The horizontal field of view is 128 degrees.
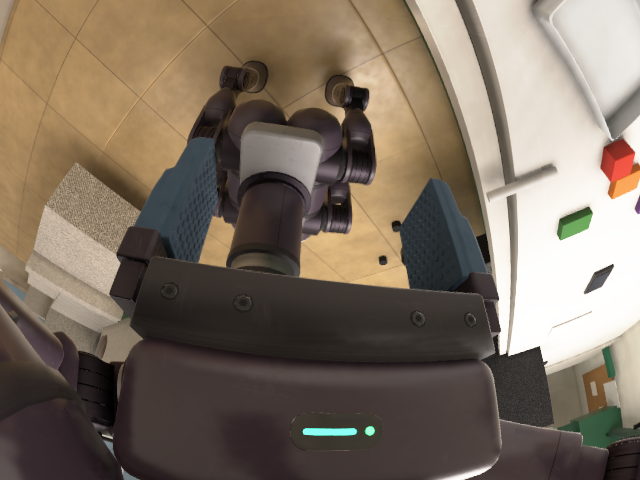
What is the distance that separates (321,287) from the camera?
6.9 centimetres

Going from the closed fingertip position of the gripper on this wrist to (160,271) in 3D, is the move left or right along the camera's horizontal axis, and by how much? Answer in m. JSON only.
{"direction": "left", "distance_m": 0.038}

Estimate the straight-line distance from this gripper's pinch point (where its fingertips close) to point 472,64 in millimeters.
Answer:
262

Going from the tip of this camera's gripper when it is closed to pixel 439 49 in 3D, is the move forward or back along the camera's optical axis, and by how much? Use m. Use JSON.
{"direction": "forward", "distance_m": 0.105}

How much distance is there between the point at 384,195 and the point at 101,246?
1.50 meters

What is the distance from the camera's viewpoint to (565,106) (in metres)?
0.24

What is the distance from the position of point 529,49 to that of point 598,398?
4705mm

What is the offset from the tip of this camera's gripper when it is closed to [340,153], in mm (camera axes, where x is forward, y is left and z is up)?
(568, -52, 193)

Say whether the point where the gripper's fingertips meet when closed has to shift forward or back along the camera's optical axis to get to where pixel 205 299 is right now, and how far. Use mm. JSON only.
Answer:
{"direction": "back", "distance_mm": 69}

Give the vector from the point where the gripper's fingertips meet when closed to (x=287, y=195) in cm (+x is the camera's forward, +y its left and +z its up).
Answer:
(53.1, 7.5, 8.0)

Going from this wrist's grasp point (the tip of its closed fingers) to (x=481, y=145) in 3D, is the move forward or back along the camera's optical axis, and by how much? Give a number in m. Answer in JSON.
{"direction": "forward", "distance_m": 0.197}

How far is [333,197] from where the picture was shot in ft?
3.08

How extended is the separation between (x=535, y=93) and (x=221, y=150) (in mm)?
652

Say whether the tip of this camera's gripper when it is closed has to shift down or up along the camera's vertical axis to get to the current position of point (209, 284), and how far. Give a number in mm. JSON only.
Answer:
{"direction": "down", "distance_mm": 34}

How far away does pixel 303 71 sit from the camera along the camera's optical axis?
1.00 meters

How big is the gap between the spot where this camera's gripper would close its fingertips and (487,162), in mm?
333

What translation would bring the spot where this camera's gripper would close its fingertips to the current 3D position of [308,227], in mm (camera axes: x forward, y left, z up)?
(755, 35, 14)

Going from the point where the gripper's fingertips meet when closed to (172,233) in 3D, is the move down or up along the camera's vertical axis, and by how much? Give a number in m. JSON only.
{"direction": "down", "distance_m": 0.022}

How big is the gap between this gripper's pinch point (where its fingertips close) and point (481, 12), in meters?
0.25

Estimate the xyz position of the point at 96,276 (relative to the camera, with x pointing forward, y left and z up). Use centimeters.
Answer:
(136.3, 135.3, -22.1)
